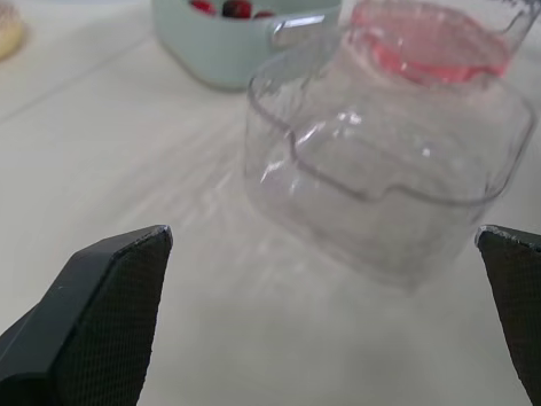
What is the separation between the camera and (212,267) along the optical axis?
0.246m

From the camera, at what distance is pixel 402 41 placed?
0.404 metres

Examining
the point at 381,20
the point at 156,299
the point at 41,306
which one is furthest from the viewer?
the point at 381,20

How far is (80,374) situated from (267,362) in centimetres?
15.9

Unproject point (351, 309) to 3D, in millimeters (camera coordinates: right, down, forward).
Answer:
(43, 56, 238)

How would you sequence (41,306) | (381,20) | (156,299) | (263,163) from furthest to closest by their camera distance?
(381,20)
(263,163)
(156,299)
(41,306)

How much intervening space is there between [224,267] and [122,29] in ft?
0.957

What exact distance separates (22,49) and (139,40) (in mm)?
97

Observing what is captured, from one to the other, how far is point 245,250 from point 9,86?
228 millimetres

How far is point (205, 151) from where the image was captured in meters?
0.313

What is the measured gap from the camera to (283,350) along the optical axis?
21.6 cm

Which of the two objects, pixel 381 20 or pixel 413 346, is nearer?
pixel 413 346

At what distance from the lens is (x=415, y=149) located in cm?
35.2

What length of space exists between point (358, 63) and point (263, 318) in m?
0.304

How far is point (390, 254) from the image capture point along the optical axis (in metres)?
0.269

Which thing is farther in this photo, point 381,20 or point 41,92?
point 381,20

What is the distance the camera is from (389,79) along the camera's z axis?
429mm

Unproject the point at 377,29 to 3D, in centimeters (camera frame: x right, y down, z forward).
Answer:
(10.4, -16.9, 43.4)

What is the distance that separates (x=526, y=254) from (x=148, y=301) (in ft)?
0.234

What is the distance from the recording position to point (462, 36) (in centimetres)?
39.0

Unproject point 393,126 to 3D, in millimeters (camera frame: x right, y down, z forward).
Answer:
(102, -63, 371)

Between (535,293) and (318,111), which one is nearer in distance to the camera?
(535,293)

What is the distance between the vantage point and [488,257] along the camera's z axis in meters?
0.096
